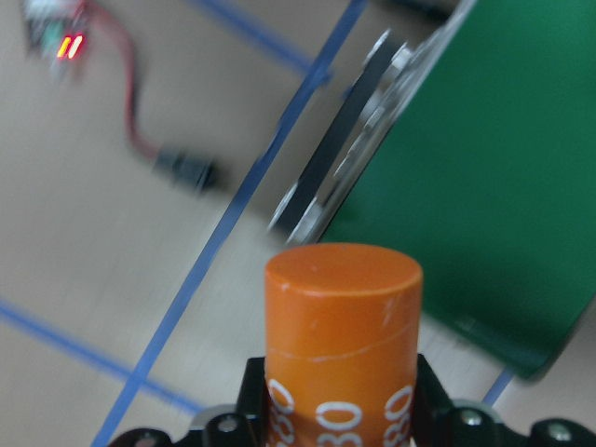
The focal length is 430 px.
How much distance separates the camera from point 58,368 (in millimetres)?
306

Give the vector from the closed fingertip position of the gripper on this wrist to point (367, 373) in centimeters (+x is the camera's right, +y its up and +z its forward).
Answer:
(0.6, 1.7, -4.2)

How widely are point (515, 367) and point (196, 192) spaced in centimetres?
22.3

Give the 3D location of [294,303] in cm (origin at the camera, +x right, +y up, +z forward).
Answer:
(-0.2, -2.1, 11.7)

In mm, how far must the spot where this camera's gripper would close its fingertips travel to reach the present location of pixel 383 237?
92

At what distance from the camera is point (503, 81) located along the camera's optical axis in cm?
22.1

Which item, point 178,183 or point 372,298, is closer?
point 372,298

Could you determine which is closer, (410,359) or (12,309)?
(410,359)

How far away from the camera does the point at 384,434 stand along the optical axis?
0.124 meters

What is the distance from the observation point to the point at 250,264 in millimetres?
303

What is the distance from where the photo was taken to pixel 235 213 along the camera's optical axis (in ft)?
0.972

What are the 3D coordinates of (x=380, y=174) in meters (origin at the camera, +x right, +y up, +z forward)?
(0.041, 0.026, 0.224)

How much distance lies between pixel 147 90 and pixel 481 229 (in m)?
0.221

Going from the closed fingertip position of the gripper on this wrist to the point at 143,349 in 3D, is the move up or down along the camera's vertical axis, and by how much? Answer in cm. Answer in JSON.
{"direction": "down", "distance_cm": 3.1}

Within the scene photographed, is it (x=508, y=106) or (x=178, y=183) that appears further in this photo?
(x=178, y=183)

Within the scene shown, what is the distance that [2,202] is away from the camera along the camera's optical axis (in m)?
0.285

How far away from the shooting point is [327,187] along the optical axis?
23.1cm

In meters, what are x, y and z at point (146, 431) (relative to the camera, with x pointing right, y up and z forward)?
(-0.038, -0.051, 0.106)

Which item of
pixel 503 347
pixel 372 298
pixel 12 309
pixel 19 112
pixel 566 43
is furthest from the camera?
pixel 12 309

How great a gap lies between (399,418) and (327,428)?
22mm

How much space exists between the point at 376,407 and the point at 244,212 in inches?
7.66

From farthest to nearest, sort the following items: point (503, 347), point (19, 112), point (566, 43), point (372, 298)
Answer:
point (19, 112) > point (503, 347) > point (566, 43) > point (372, 298)

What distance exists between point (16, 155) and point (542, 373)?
0.352 m

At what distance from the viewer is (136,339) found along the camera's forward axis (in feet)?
1.004

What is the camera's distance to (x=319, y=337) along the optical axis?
0.116m

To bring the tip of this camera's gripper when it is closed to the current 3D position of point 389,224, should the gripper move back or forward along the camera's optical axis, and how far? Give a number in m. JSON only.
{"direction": "forward", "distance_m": 0.069}

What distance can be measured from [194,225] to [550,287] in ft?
0.727
